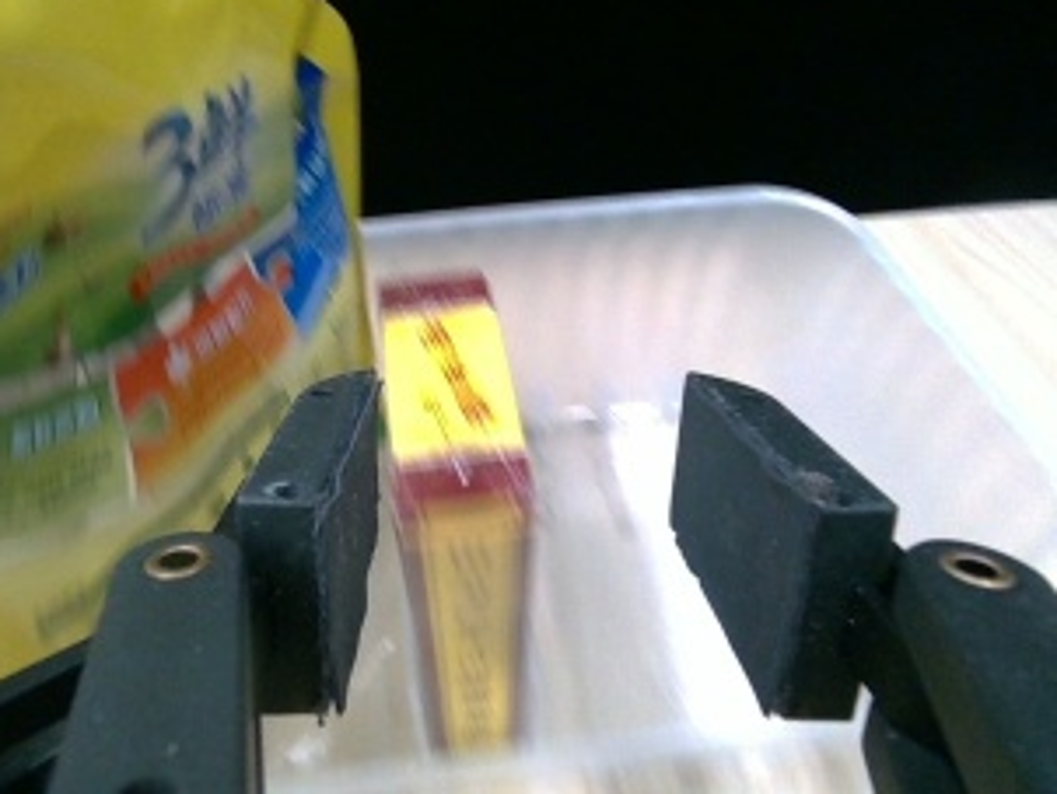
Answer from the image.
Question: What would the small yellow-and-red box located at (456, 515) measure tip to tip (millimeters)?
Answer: Maybe 112mm.

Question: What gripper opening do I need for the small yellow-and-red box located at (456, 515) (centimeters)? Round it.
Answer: Looks like 2cm.

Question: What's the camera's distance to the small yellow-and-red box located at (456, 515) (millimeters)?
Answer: It's roughly 128mm from the lens.

